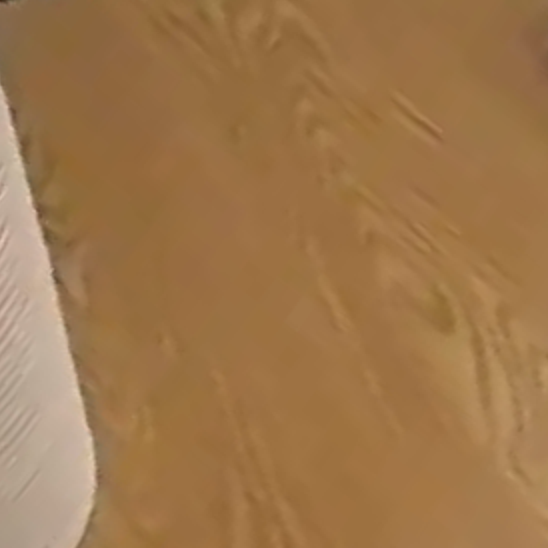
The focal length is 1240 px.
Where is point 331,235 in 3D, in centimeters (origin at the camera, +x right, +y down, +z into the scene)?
(3.6, -2.5, 78.5)

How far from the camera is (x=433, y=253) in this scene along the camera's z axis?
772 mm

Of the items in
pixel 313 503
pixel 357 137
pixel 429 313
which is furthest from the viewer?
pixel 357 137

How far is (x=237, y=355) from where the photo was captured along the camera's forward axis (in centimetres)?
72.3

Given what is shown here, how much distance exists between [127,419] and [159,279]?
0.093 metres

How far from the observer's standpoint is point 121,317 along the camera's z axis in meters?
0.737

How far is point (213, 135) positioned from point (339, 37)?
5.31 inches

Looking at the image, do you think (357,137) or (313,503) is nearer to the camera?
(313,503)

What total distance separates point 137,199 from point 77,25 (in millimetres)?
174

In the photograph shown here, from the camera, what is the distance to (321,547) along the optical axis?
0.655m

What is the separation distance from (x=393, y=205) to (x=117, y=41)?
24.4 cm

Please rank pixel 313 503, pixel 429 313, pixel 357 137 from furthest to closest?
pixel 357 137, pixel 429 313, pixel 313 503

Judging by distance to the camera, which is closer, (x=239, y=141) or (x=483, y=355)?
(x=483, y=355)

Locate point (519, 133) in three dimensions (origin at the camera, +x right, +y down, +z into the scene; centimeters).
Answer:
(16.7, -9.5, 82.7)

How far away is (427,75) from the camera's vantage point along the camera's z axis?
34.20 inches

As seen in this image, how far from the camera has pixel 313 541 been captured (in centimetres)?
65.7

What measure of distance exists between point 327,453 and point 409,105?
10.92 inches

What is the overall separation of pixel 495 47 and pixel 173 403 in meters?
0.370

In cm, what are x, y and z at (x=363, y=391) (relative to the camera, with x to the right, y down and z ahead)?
(5.1, 6.6, 71.1)

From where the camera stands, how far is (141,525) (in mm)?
662

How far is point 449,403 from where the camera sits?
703 millimetres

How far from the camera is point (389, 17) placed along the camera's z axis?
35.98 inches

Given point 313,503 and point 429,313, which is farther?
point 429,313
